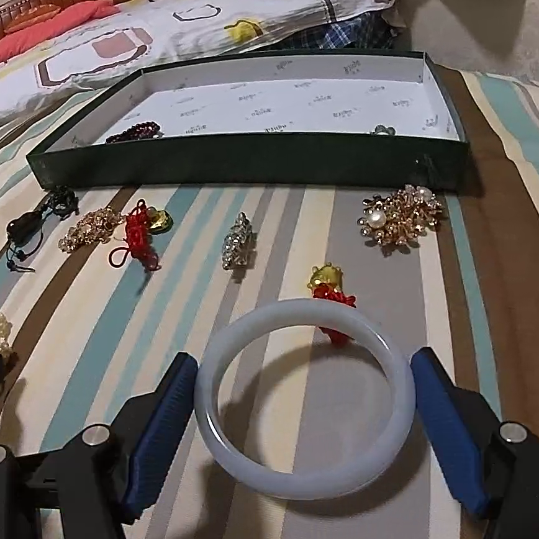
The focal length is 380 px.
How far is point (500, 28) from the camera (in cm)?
67.7
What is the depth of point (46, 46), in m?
0.999
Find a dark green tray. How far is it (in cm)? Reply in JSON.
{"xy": [252, 161], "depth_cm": 22.3}
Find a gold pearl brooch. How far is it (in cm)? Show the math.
Location: (401, 213)
Edge pixels: (393, 193), (411, 247)
Size in the image = √((411 − 393)² + (247 − 193)²) = 57 px
True size ≈ 3.0 cm
Distance = focal length × true size ÷ size in the image = 380 × 3.0 ÷ 57 = 20.0 cm
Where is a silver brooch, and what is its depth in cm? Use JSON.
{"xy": [240, 241], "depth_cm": 18.8}
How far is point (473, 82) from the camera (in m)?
0.343
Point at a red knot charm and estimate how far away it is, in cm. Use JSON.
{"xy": [137, 235], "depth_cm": 19.1}
